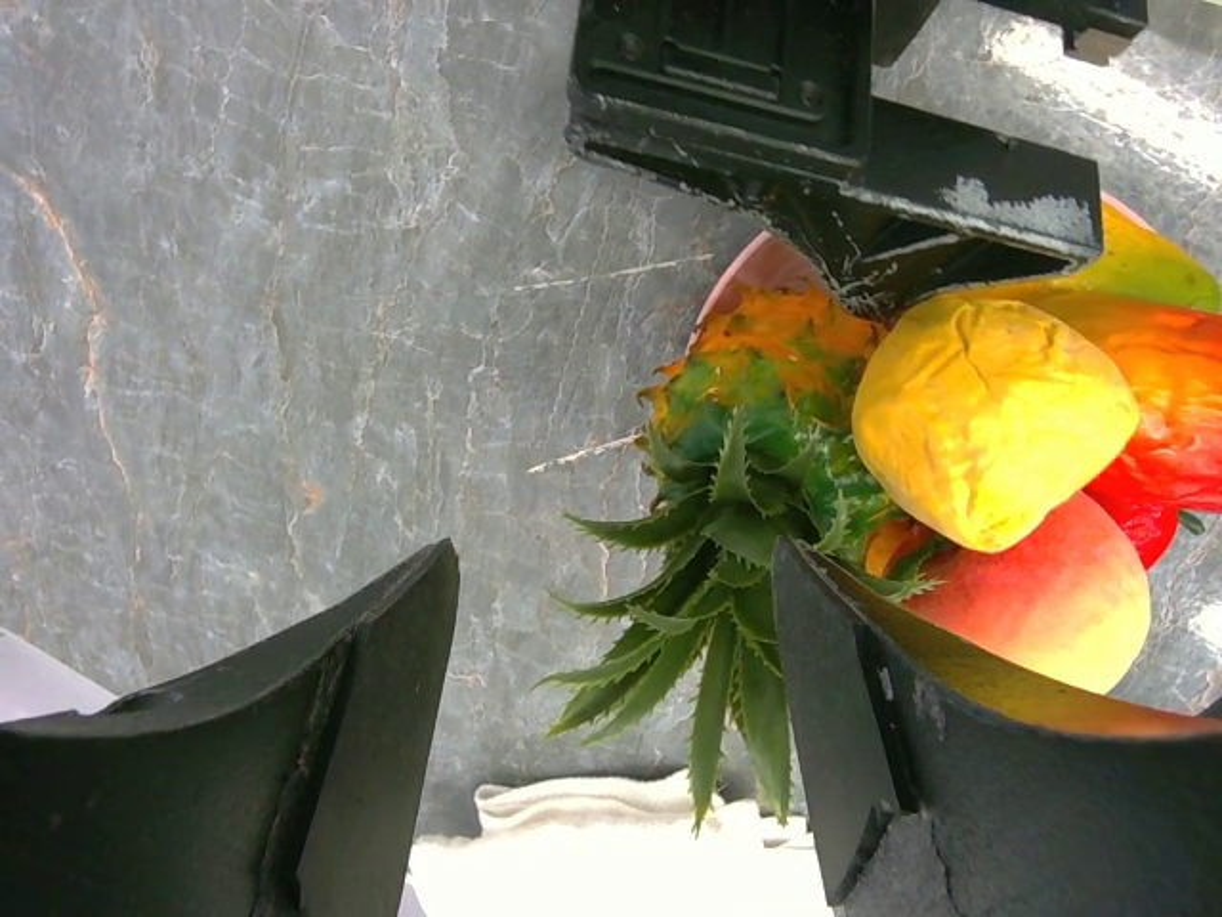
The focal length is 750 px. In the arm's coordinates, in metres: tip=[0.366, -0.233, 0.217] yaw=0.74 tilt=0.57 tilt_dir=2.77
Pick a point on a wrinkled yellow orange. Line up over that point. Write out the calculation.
Wrinkled yellow orange: pixel (990, 409)
Where the gripper would land: (700, 413)
Offset right in the image ≈ 0.073 m
Offset up in the image ≈ 0.021 m
Image right, in the arm's axes = (cos(yaw), sin(yaw)) = (cos(0.74), sin(0.74)) = (0.738, 0.674)
Image up, in the arm's axes = (-sin(yaw), cos(yaw)) = (-0.674, 0.738)
Move = offset right × image right + offset up × image up = 0.073 × (0.738, 0.674) + 0.021 × (-0.674, 0.738) = (0.040, 0.065) m
Goal = tip + move = (0.366, -0.233) + (0.040, 0.065) = (0.406, -0.168) m
Length of the move = √(0.040² + 0.065²) = 0.076 m
Lined up already (within 0.02 m)? 0.076 ≥ 0.02, so no
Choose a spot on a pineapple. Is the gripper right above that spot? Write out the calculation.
Pineapple: pixel (778, 440)
Where the gripper would land: (700, 413)
Offset right in the image ≈ 0.026 m
Offset up in the image ≈ -0.004 m
Image right, in the arm's axes = (cos(yaw), sin(yaw)) = (cos(0.74), sin(0.74)) = (0.738, 0.674)
Image up, in the arm's axes = (-sin(yaw), cos(yaw)) = (-0.674, 0.738)
Move = offset right × image right + offset up × image up = 0.026 × (0.738, 0.674) + (-0.004) × (-0.674, 0.738) = (0.022, 0.015) m
Goal = tip + move = (0.366, -0.233) + (0.022, 0.015) = (0.388, -0.218) m
Length of the move = √(0.022² + 0.015²) = 0.027 m
Lined up (within 0.02 m)? 0.027 ≥ 0.02, so no
